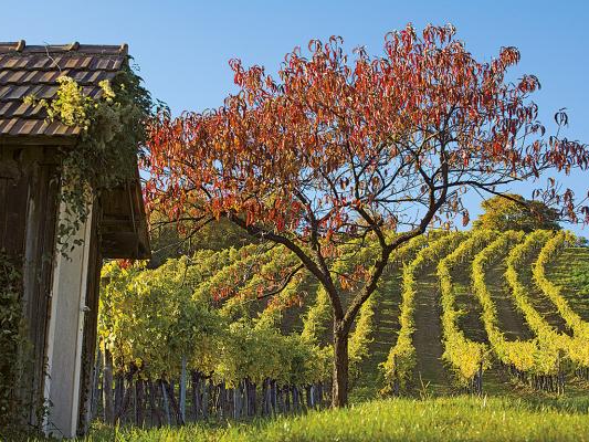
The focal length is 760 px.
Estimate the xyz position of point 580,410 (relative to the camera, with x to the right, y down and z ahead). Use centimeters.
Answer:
(372, 246, 996)

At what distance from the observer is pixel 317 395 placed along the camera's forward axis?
31073 mm

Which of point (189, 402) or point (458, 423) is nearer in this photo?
point (458, 423)

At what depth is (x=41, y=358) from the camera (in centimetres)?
705

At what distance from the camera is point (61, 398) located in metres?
8.47

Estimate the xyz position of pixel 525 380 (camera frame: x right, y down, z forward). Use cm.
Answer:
(1037, 717, 3441)

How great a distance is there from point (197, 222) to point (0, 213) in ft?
22.3

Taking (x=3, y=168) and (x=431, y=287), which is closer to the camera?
(x=3, y=168)

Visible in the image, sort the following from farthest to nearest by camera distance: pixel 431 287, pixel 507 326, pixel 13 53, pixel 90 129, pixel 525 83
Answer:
1. pixel 431 287
2. pixel 507 326
3. pixel 525 83
4. pixel 13 53
5. pixel 90 129

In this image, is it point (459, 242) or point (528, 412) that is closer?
point (528, 412)

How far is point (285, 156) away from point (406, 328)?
28199mm

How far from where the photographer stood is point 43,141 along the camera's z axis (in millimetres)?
6768

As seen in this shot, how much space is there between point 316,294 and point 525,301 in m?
12.3

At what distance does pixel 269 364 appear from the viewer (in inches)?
967

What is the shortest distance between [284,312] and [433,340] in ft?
26.8

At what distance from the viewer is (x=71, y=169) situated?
7.18 meters

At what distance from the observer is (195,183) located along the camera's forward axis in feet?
40.2

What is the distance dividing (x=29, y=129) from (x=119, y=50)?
2.05 m

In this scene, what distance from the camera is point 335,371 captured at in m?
13.2

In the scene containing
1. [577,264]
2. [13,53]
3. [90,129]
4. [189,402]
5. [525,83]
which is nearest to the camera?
[90,129]

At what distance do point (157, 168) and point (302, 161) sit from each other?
2363 mm

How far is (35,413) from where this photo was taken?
6927mm

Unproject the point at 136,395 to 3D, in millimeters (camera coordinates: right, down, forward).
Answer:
(-4072, 4484, 19650)
